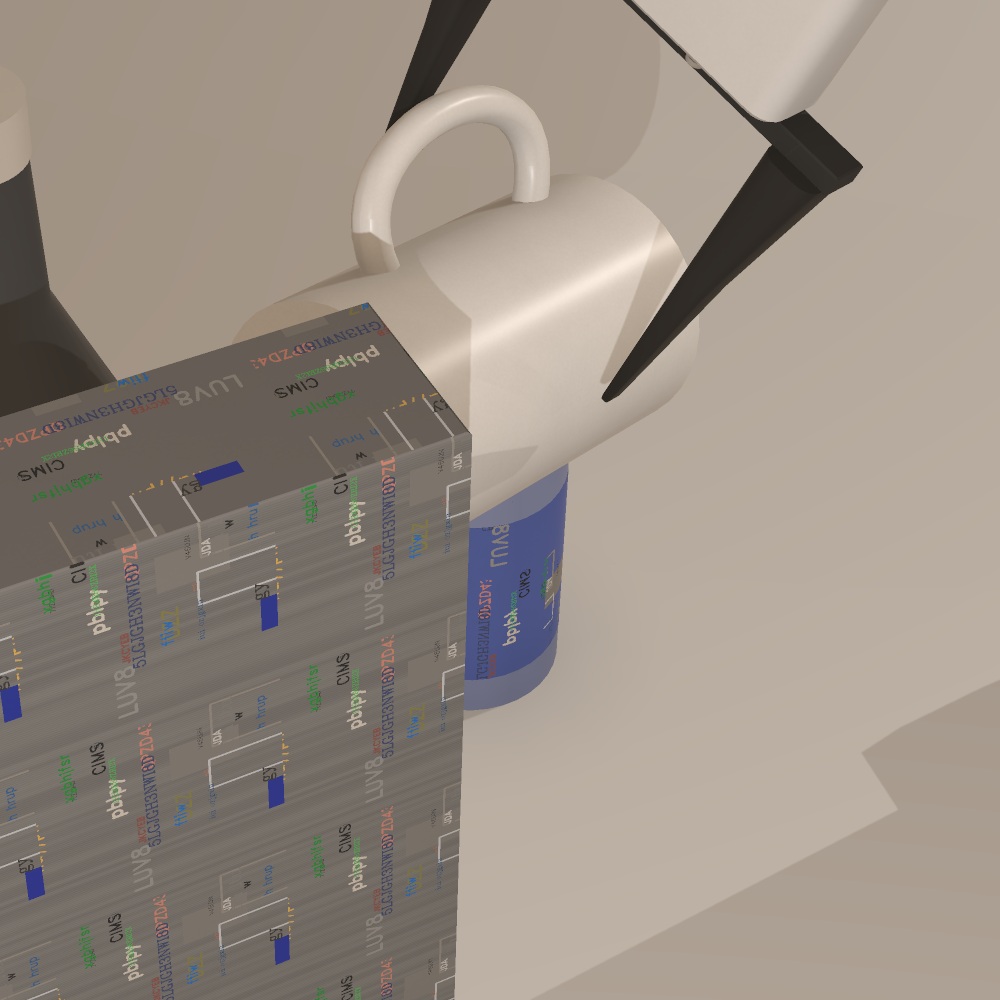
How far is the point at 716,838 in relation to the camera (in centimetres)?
90.0

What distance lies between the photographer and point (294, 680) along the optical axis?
2.059ft

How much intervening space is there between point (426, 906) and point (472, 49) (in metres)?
0.595

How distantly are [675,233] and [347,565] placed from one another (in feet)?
1.784

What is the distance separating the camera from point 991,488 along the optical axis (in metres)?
1.025

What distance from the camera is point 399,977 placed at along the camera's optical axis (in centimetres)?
72.4

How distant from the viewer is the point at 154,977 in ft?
2.206

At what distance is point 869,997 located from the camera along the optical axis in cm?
85.5

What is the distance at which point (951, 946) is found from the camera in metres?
0.871

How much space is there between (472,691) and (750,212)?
314 millimetres

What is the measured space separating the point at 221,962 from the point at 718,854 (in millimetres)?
254

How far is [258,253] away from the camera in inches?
43.82

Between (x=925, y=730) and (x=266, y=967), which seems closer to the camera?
(x=266, y=967)

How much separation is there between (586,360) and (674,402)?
336 mm

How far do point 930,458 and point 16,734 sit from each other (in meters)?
0.519

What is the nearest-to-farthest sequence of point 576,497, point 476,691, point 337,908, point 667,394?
point 337,908
point 667,394
point 476,691
point 576,497

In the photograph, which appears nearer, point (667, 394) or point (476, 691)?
point (667, 394)

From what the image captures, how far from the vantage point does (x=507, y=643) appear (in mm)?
919

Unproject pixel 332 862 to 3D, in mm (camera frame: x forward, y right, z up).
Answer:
(678, -41, -88)

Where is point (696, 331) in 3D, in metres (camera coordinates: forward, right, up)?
(0.761, 0.054, 0.046)

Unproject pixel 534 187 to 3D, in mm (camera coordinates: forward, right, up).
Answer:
(747, 9, 84)

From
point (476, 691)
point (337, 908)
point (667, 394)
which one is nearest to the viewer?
point (337, 908)
